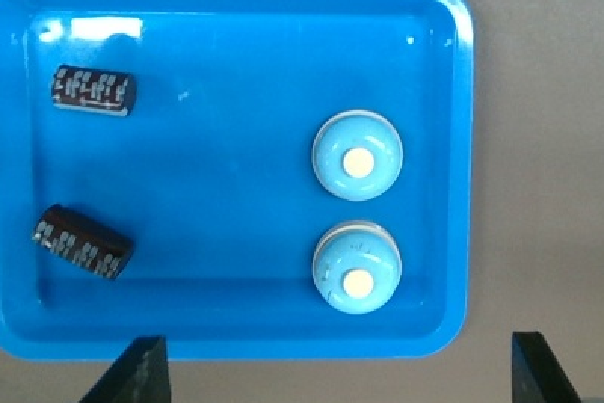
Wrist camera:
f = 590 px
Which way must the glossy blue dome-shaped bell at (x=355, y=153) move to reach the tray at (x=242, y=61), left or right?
left

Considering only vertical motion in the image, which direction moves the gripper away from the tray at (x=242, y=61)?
down

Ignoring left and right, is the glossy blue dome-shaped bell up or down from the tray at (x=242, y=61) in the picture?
down

